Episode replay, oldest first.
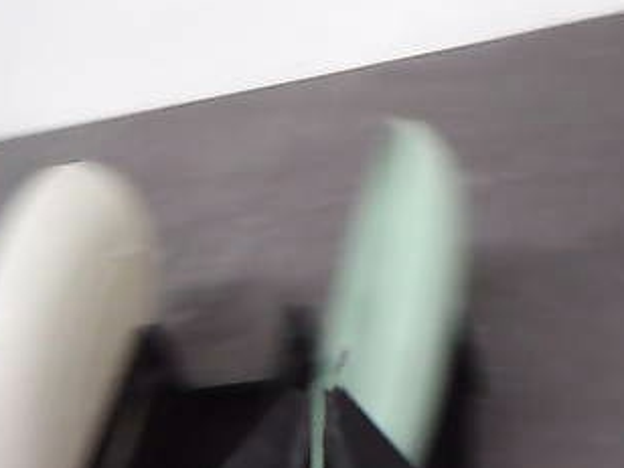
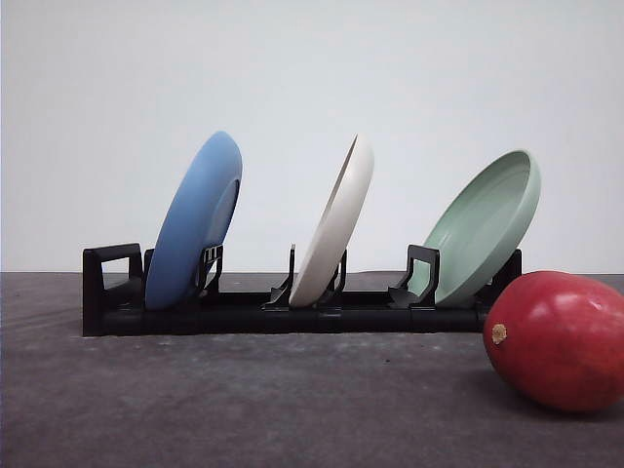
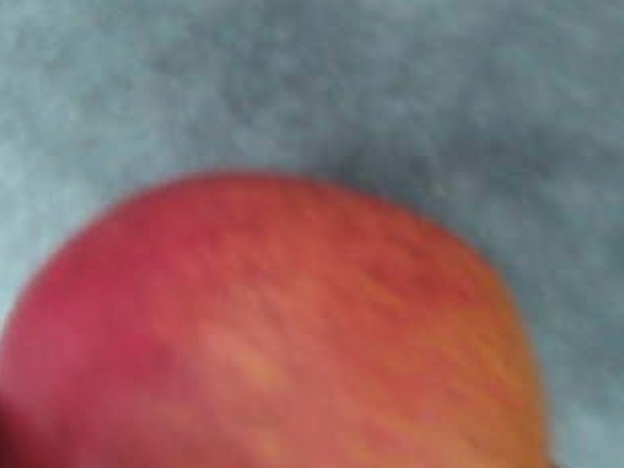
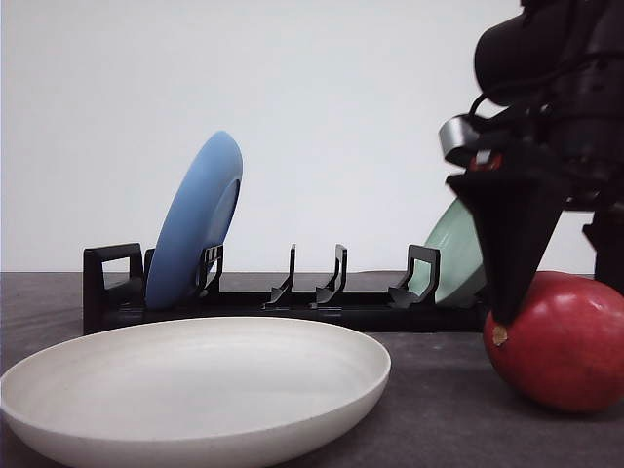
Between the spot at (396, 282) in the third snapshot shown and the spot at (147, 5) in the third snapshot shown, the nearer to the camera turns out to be the spot at (396, 282) in the third snapshot shown.
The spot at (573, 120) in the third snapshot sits 5.6 inches from the camera.
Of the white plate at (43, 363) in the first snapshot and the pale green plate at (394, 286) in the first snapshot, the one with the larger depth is the white plate.
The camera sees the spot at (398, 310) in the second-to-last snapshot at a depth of 4.2 inches.
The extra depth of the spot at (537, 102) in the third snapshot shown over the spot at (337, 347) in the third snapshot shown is 1.6 inches.
